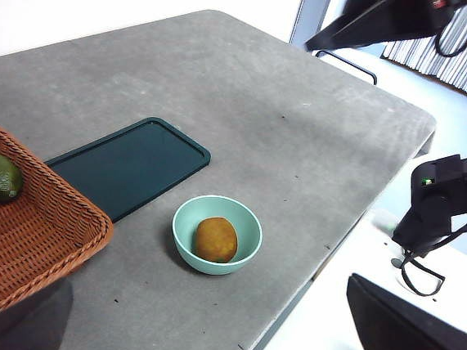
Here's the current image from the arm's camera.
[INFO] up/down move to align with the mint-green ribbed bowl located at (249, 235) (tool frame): 16.1 cm down
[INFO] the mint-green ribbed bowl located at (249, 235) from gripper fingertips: 39.9 cm
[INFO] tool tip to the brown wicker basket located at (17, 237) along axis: 32.9 cm
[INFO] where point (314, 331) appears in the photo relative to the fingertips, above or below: below
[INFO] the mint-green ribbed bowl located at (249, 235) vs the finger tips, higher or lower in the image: higher
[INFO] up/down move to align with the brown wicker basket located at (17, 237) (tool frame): 14.8 cm down
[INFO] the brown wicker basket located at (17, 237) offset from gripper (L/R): 25.2 cm left
